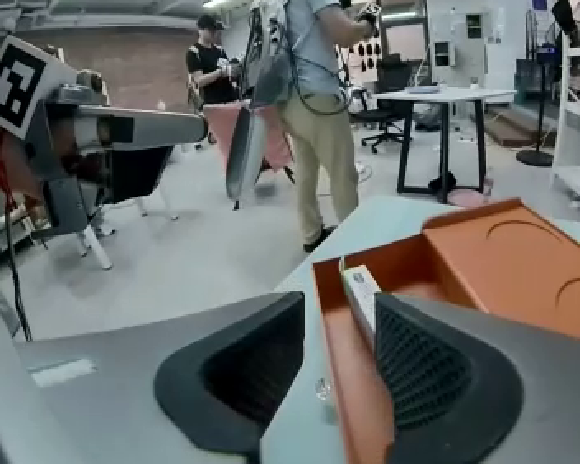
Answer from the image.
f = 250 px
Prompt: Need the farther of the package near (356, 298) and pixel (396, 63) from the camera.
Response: Out of the package near (356, 298) and pixel (396, 63), the one further from the camera is pixel (396, 63).

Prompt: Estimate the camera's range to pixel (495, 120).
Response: From the look of it, pixel (495, 120) is 8 ft from the camera.

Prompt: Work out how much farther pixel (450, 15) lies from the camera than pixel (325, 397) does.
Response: Pixel (450, 15) sits deeper in the scene than pixel (325, 397), by 8 ft.

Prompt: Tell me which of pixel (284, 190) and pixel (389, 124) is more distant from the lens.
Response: Measured from the camera, the farther of pixel (284, 190) and pixel (389, 124) is pixel (389, 124).

